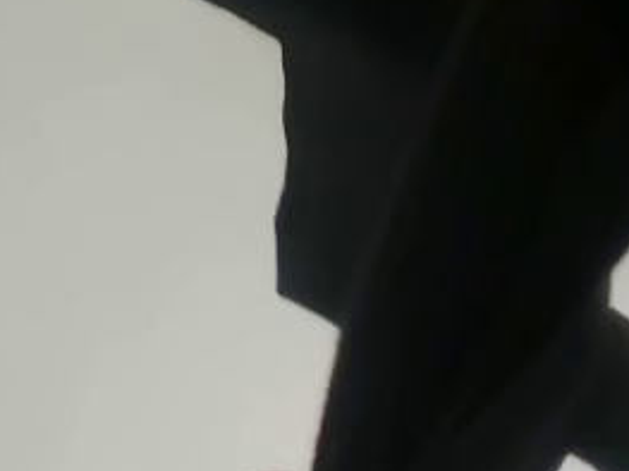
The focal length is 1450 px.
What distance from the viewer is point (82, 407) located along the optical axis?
16.42 inches

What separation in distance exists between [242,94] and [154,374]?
88mm

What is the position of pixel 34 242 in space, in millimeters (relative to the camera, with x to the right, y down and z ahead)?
(-79, 2, 407)

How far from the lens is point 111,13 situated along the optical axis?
1.219ft

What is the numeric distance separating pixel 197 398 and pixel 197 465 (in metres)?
0.020

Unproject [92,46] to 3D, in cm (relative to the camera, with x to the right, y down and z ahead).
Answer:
(-5.8, -4.9, 37.7)

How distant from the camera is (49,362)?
16.45 inches

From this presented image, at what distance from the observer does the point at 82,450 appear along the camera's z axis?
0.422m

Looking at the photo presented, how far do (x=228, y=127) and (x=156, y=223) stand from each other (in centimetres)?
3.7

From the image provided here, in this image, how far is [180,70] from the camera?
1.203 ft

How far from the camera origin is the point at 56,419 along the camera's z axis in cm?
42.3

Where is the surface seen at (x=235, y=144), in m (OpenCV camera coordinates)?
(-0.020, -0.023, 0.364)

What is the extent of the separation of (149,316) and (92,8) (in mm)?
85

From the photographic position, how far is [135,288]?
0.395m

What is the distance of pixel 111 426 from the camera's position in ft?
1.357

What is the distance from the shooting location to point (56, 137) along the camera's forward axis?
1.289 feet
